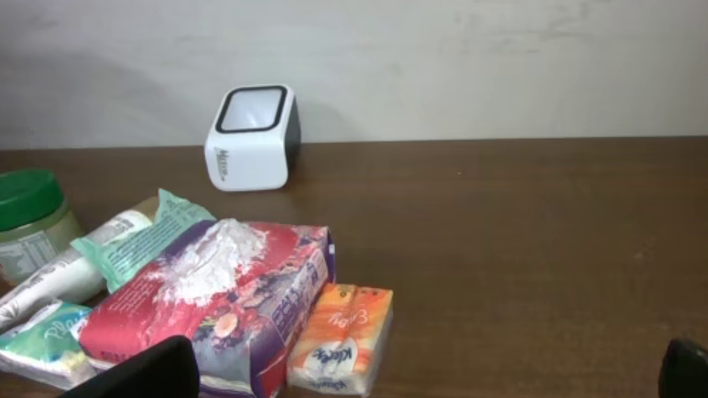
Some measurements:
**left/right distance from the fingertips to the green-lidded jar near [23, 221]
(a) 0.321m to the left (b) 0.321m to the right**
(a)

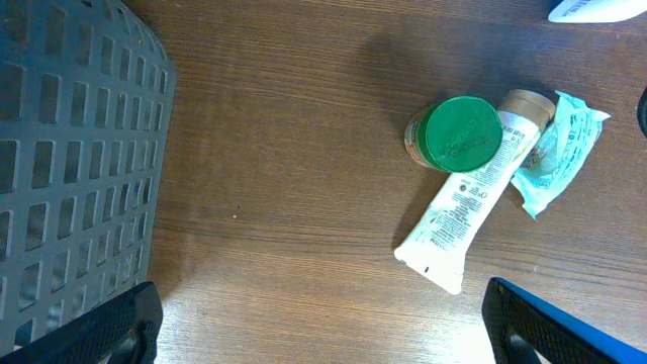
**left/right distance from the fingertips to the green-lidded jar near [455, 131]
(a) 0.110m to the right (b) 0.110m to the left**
(a)

